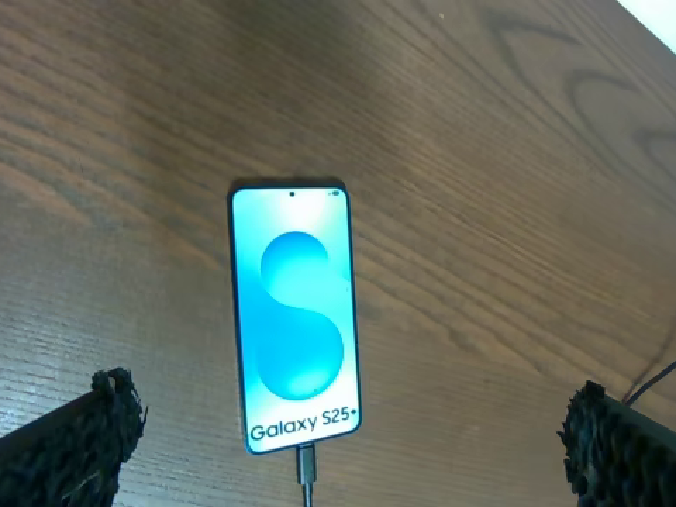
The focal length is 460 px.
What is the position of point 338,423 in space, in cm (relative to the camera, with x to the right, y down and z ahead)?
(0.1, 10.6, 28.7)

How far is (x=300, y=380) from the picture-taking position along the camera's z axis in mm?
276

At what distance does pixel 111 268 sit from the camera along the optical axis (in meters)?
0.244

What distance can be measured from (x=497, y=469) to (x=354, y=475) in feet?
0.413

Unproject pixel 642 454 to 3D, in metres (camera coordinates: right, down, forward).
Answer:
(0.050, 0.033, 0.072)

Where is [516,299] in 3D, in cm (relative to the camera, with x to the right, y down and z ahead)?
(14.2, 3.6, 35.9)

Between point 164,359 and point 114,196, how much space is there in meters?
0.092

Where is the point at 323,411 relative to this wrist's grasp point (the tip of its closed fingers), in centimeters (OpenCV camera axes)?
(-1.1, 6.4, 18.7)

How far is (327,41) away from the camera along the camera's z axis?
294mm

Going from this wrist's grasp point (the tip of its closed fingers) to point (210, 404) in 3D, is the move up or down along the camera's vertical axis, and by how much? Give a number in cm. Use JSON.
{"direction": "down", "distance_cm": 5.3}

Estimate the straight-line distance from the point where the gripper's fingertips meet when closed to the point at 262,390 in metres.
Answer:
0.184

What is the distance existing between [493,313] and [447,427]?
0.092 m

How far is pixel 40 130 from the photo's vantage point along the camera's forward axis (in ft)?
0.759

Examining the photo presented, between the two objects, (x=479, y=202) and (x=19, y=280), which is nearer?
(x=19, y=280)

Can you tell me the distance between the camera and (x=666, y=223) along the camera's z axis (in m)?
0.441

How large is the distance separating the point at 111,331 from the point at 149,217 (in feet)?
0.209

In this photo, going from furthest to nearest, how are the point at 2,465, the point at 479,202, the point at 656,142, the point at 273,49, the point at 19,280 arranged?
the point at 656,142 → the point at 479,202 → the point at 273,49 → the point at 19,280 → the point at 2,465

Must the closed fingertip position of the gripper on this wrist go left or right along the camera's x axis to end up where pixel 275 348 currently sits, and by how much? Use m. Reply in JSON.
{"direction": "left", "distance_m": 0.039}

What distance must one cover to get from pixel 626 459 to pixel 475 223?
0.277 metres

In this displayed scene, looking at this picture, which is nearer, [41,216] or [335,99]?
[41,216]

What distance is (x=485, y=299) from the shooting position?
0.346m

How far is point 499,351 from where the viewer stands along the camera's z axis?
0.352 m

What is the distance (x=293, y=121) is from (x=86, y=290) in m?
0.151

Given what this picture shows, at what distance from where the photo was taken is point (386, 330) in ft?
1.021

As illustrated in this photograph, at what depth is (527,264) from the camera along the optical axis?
0.364 meters

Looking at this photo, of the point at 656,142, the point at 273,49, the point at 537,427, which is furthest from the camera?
the point at 656,142

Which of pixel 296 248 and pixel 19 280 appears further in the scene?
pixel 296 248
